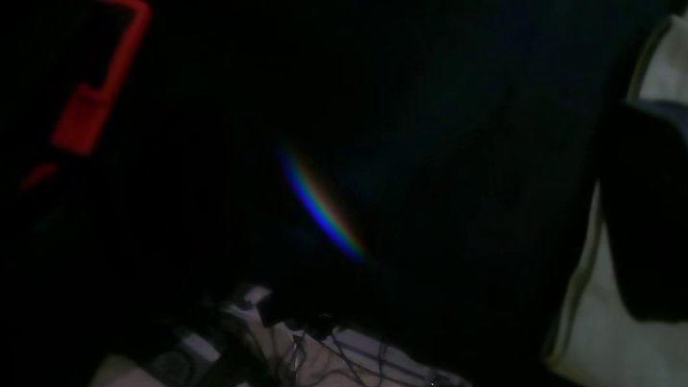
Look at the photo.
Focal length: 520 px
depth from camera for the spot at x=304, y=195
approximately 19.3 centimetres
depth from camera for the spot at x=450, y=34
approximately 20.1 centimetres
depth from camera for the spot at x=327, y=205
approximately 19.3 centimetres
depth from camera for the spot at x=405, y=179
approximately 19.6 centimetres
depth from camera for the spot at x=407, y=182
approximately 19.6 centimetres
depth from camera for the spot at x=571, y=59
approximately 20.3 centimetres
